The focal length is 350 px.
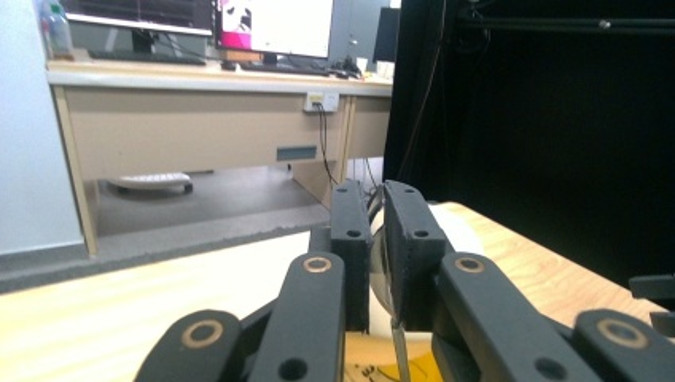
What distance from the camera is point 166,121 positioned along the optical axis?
134.9 cm

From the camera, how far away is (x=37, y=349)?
0.331 metres

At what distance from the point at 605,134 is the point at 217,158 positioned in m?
1.470

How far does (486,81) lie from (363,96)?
574 mm

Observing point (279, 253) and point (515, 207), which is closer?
point (279, 253)

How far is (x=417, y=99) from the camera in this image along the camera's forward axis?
155.0cm

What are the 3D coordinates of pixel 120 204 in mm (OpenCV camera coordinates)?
(-1115, 68, 1759)

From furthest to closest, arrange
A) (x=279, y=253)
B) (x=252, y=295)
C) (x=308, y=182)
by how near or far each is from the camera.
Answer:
(x=308, y=182) > (x=279, y=253) > (x=252, y=295)

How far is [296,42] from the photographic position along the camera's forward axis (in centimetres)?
183.9

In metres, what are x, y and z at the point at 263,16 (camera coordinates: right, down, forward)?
(-0.369, -0.865, 1.703)

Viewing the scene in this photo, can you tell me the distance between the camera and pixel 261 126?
61.16 inches

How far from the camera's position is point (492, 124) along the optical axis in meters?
1.499

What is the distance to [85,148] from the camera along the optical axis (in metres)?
1.249

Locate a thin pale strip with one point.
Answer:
[400,349]

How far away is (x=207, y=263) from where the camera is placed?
1.585ft

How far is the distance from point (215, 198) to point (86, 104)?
0.857m

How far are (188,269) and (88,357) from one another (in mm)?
150

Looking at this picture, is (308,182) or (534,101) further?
(308,182)
